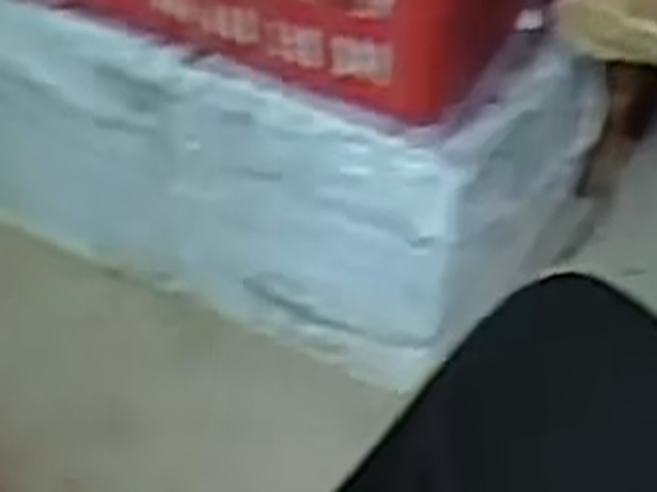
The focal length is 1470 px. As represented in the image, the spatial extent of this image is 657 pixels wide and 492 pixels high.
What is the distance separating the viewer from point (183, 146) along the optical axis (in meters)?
1.140

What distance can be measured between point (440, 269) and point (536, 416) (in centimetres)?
54.4

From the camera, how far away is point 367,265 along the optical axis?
1.136 meters

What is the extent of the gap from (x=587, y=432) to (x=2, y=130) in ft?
2.451

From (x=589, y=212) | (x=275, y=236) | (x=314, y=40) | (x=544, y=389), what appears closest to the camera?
(x=544, y=389)

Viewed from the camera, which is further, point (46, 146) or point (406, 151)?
point (46, 146)

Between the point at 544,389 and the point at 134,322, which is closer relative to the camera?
the point at 544,389

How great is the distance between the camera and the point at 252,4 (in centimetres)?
104.5

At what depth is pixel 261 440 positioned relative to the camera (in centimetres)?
120.7

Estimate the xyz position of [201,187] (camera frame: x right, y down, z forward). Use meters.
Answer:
(-0.100, -0.046, 1.158)

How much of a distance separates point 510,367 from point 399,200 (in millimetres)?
511

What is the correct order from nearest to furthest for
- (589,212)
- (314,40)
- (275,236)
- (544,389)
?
(544,389), (314,40), (275,236), (589,212)

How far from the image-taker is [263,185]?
44.57 inches

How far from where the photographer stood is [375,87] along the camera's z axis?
1.059 meters

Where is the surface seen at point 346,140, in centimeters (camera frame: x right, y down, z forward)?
(1.3, -7.6, 105.8)

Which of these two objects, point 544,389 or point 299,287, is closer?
point 544,389

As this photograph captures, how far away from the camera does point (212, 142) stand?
1123 millimetres

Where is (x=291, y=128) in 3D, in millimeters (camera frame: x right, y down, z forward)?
(-27, -86, 1079)

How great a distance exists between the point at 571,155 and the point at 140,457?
1.448ft

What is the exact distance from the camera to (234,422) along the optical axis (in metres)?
1.232

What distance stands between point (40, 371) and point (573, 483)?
72.8 centimetres

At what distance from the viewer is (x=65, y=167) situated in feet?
3.992

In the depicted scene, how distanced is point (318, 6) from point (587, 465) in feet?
1.631
